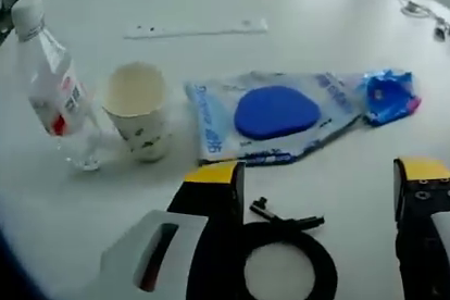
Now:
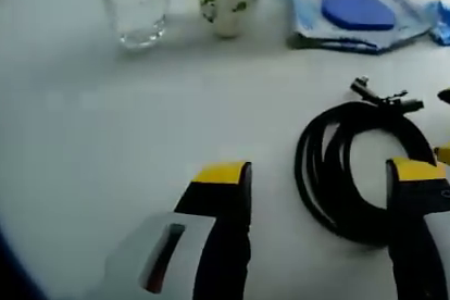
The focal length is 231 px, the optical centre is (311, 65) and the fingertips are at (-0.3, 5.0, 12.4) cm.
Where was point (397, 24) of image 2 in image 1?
[319, 119]
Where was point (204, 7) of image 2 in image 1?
[124, 141]
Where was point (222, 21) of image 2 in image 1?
[138, 152]
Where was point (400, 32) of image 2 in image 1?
[322, 128]
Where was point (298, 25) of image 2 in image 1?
[204, 149]
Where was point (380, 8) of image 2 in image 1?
[302, 102]
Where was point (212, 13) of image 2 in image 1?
[131, 146]
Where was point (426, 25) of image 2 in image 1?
[355, 112]
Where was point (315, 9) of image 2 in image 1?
[228, 121]
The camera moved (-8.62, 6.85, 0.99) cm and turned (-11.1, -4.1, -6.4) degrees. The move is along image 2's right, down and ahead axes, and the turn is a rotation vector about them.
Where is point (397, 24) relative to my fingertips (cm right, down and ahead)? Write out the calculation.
Same point in image 1: (319, 119)
Lens distortion: too large to triangulate
Estimated depth ≈ 29.0 cm
Right of the camera ≈ 11.4 cm
Down from the camera ≈ -5.4 cm
Offset = (right, down, depth) - fingertips = (11.4, -5.4, 29.0) - (-0.3, 5.0, 12.4) = (11.7, -10.4, 16.6) cm
Between the fingers? no
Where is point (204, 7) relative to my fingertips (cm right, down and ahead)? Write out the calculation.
Same point in image 1: (124, 141)
Lens distortion: too large to triangulate
Estimated depth ≈ 17.2 cm
Right of the camera ≈ -8.8 cm
Down from the camera ≈ -4.8 cm
Offset = (right, down, depth) - fingertips = (-8.8, -4.8, 17.2) - (-0.3, 5.0, 12.4) = (-8.5, -9.8, 4.8) cm
Between the fingers? no
